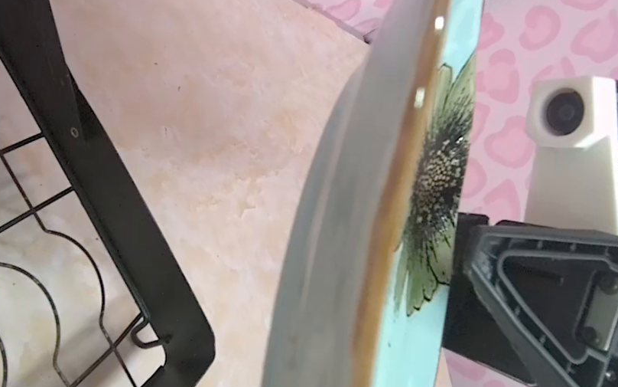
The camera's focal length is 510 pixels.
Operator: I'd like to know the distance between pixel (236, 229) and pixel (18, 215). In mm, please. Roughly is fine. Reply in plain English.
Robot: Just about 199 mm.
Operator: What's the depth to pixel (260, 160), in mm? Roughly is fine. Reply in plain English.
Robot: Close to 522 mm.
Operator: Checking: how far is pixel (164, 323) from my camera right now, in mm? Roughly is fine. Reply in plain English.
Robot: The camera is 340 mm from pixel (164, 323).
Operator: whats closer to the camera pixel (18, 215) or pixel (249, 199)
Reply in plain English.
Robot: It's pixel (18, 215).
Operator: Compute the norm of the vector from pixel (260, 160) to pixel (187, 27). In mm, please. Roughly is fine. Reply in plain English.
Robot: They're about 140 mm apart.
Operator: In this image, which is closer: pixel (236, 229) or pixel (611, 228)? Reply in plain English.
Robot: Pixel (611, 228) is nearer.
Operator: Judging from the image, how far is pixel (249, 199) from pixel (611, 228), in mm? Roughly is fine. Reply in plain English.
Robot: The distance is about 322 mm.
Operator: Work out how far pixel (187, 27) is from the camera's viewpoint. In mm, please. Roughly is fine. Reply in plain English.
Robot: That's 487 mm.
